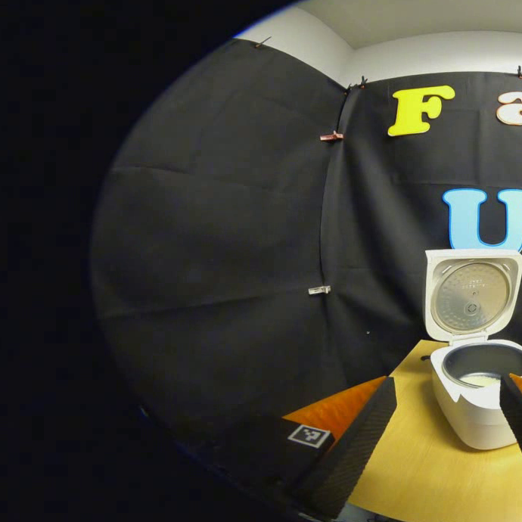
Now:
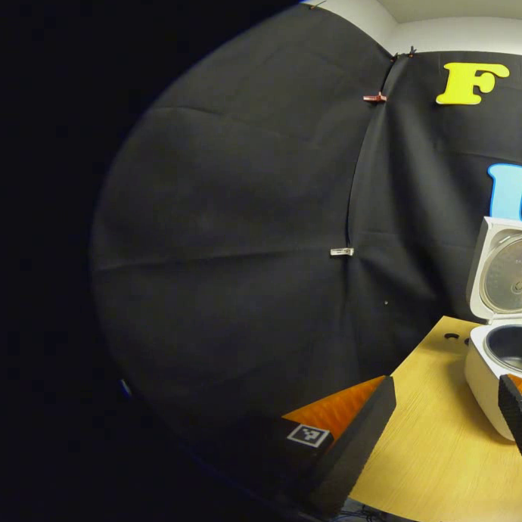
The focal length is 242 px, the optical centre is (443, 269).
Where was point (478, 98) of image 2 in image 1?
[427, 125]
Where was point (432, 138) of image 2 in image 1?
[388, 172]
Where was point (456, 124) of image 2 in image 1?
[408, 155]
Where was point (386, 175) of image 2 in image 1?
[350, 212]
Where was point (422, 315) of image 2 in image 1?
[401, 340]
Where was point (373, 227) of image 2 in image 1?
[345, 264]
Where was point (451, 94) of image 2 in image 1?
[401, 125]
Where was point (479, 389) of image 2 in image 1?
[446, 405]
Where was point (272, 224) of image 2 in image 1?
[252, 270]
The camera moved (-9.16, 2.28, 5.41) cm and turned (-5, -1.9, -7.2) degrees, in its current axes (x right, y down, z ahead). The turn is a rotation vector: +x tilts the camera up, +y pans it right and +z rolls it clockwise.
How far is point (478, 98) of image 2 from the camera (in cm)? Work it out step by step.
In image 1: (427, 125)
Lens distortion: too large to triangulate
Depth ≈ 72.2 cm
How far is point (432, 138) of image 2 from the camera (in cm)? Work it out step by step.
In image 1: (388, 172)
Lens distortion: too large to triangulate
Depth ≈ 80.4 cm
